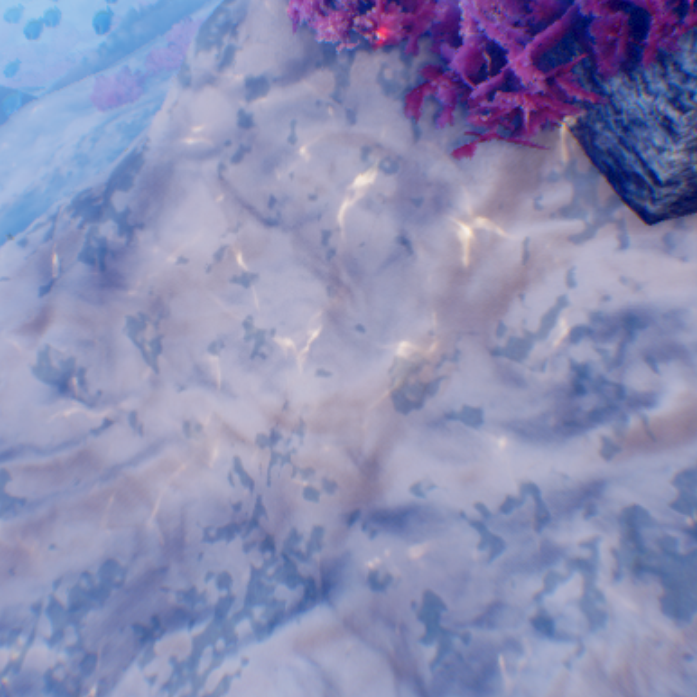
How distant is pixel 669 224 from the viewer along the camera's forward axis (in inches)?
168

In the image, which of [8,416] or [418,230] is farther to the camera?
[8,416]

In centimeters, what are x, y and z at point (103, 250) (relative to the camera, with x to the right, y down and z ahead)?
(-231, -93, 512)

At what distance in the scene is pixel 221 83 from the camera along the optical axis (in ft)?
16.2

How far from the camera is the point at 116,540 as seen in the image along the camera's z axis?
4791mm

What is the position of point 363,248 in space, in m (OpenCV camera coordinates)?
(0.10, -0.85, 4.72)

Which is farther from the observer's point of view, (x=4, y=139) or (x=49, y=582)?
(x=4, y=139)

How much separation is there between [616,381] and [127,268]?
403 cm

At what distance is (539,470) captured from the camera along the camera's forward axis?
13.7 ft

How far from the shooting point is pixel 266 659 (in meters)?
4.26

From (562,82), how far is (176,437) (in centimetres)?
413

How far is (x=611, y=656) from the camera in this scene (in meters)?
3.66

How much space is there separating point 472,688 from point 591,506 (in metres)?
1.32

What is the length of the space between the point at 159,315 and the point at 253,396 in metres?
1.15

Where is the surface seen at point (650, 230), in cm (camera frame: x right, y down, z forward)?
(211, -87, 428)

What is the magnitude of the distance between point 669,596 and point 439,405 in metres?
1.68

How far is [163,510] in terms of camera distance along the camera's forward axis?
16.0 feet

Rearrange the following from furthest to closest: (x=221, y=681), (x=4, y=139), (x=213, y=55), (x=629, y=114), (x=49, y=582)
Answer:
(x=4, y=139)
(x=213, y=55)
(x=49, y=582)
(x=221, y=681)
(x=629, y=114)

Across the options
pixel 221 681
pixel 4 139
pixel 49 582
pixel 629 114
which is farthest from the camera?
pixel 4 139

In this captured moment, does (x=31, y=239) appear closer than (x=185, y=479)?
No

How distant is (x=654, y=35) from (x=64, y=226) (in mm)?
5275

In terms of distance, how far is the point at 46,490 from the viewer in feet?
16.1

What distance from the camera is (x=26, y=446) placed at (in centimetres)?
500
